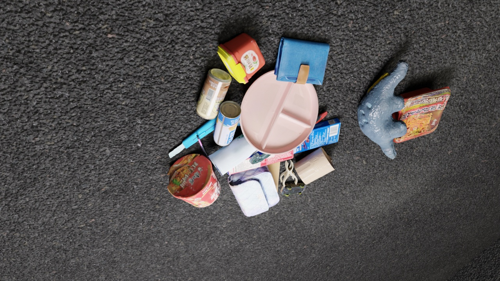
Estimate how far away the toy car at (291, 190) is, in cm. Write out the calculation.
Edges: (280, 191), (305, 187)
True span ≈ 8.8 cm
Apparent span = √((305 − 280)² + (191 − 187)²) = 25 px
Focal length ≈ 360 px
Distance from the camera = focal length × true span ÷ apparent span = 360 × 8.8 ÷ 25 = 126.7 cm
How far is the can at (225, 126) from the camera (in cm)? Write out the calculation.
Edges: (231, 100), (222, 146)
True span ≈ 11.8 cm
Apparent span = √((231 − 222)² + (146 − 100)²) = 47 px
Distance from the camera = focal length × true span ÷ apparent span = 360 × 11.8 ÷ 47 = 90.4 cm
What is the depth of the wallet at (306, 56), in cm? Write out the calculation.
Edges: (276, 58), (326, 65)
True span ≈ 12.3 cm
Apparent span = √((326 − 276)² + (65 − 58)²) = 50 px
Distance from the camera = focal length × true span ÷ apparent span = 360 × 12.3 ÷ 50 = 88.6 cm
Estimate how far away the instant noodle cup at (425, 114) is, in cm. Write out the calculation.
Edges: (448, 87), (394, 142)
True span ≈ 24.2 cm
Apparent span = √((448 − 394)² + (142 − 87)²) = 77 px
Distance from the camera = focal length × true span ÷ apparent span = 360 × 24.2 ÷ 77 = 113.1 cm
